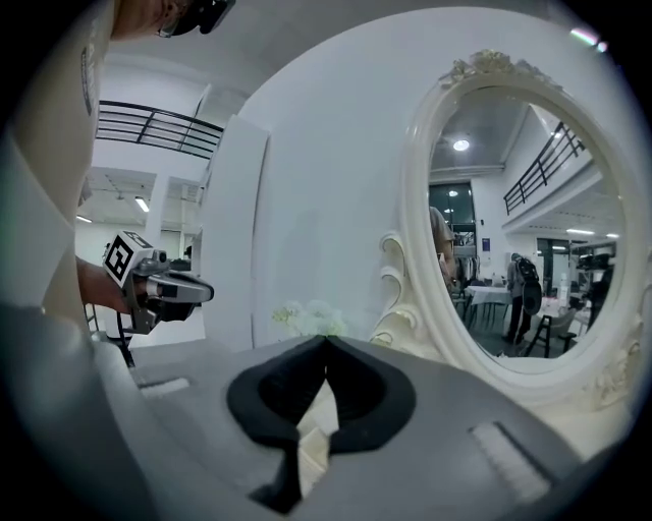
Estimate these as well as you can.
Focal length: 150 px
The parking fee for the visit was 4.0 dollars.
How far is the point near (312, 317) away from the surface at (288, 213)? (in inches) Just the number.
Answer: 17.4
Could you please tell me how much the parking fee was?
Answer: 4.0 dollars
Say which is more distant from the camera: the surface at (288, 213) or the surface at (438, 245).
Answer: surface at (288, 213)
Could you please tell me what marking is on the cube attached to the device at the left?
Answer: It has a black and white square marker pattern.
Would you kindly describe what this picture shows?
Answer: A wide-angle view from a gripper shows its dark jaws in front of a white wall, with an ornate mirror reflecting a room and a person's hand holding another device at the left.
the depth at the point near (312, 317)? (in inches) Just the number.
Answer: 10.2
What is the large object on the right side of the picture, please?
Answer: It is an oval mirror with an ornate white frame.
